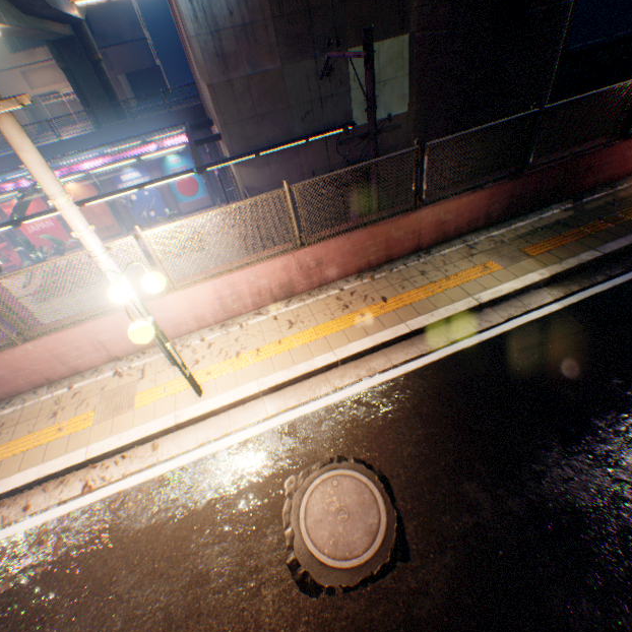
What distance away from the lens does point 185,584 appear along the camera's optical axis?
3.72 m

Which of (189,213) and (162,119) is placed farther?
(189,213)

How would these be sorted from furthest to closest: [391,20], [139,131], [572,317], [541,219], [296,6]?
[139,131]
[391,20]
[296,6]
[541,219]
[572,317]

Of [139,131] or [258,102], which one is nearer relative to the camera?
[258,102]

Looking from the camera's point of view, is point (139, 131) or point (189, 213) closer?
point (139, 131)

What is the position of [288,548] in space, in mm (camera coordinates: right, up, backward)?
(-327, -2706, -3812)

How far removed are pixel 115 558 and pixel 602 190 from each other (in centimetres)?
1176

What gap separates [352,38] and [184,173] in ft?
30.0

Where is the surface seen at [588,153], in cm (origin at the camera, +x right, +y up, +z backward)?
(604, 359, -721)

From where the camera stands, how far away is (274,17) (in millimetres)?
12500

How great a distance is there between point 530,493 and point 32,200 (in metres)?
19.1

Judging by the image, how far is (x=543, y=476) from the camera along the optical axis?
3.91 meters

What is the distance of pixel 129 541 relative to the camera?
13.6 ft

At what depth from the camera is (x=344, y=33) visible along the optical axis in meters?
13.5

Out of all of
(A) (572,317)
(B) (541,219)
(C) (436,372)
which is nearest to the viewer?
(C) (436,372)

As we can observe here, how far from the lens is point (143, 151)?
23.5 m

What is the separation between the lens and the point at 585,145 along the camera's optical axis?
24.6ft

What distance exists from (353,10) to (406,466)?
16983mm

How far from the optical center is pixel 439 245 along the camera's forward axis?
7297 millimetres

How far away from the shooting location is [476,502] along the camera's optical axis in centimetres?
383

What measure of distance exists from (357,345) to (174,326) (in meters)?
3.54

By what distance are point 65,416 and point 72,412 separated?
12cm

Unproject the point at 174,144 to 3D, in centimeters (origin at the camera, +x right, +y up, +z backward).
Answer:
(-1050, 1267, -2388)
